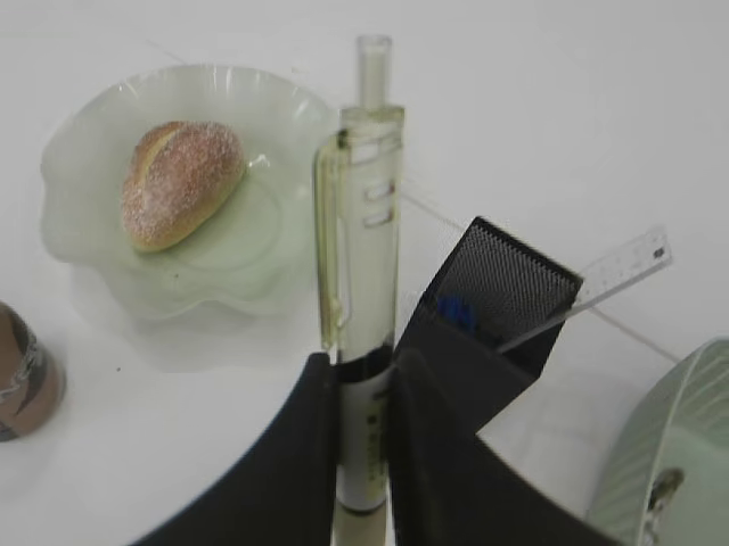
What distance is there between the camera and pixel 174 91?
1.420ft

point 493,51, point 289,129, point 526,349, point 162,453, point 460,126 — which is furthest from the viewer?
point 493,51

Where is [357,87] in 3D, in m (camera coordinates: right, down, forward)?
(-0.009, -0.155, 0.528)

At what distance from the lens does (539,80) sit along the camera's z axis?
1.861 feet

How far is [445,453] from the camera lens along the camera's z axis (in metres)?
0.079

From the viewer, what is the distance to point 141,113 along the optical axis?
42.2 centimetres

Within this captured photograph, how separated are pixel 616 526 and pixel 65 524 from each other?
29.6cm

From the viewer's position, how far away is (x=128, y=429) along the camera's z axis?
0.343 meters

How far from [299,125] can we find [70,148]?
0.535 feet

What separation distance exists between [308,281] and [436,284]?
0.420 feet

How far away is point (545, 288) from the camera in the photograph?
33.2cm

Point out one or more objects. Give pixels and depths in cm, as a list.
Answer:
- pen (362,262): 10.6 cm

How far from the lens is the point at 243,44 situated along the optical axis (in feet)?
1.758

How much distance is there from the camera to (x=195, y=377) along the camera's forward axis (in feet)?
1.200

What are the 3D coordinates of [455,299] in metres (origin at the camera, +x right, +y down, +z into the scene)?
(0.060, 0.033, 0.378)

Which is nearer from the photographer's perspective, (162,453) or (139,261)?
(162,453)

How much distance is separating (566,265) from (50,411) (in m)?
0.378

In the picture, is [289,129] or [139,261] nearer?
[139,261]
